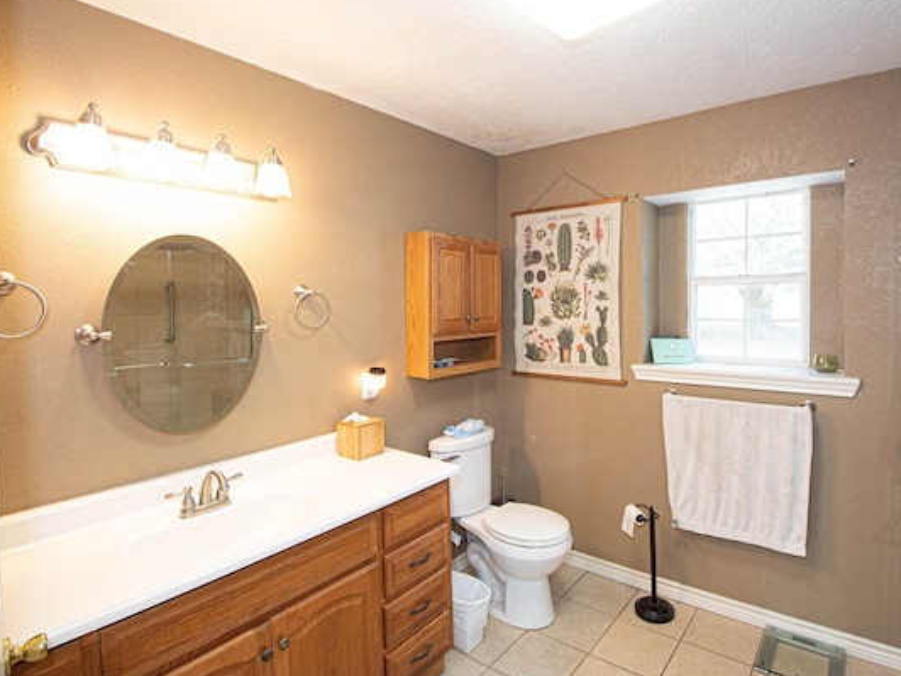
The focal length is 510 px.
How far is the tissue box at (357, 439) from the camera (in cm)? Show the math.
Edges: (335, 437), (385, 437)
True size ≈ 21.6 cm
Apparent size = 385 − 335 = 50 px
Distance from the camera = focal length × true size / apparent size = 510 × 21.6 / 50 = 220.3 cm
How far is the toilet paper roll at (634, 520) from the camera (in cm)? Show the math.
Edges: (640, 508), (622, 531)
True size ≈ 14.7 cm
Apparent size = √((640 − 622)² + (531 − 508)²) = 29 px
Distance from the camera = focal length × true size / apparent size = 510 × 14.7 / 29 = 258.5 cm
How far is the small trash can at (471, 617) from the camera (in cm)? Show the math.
Edges: (465, 572), (467, 653)
True size ≈ 36.1 cm
Apparent size = √((467 − 465)² + (653 − 572)²) = 81 px
Distance from the camera = focal length × true size / apparent size = 510 × 36.1 / 81 = 227.3 cm
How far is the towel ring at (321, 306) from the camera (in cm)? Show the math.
Edges: (306, 285), (306, 330)
True size ≈ 18.7 cm
Apparent size = 330 − 285 = 45 px
Distance from the camera = focal length × true size / apparent size = 510 × 18.7 / 45 = 211.9 cm
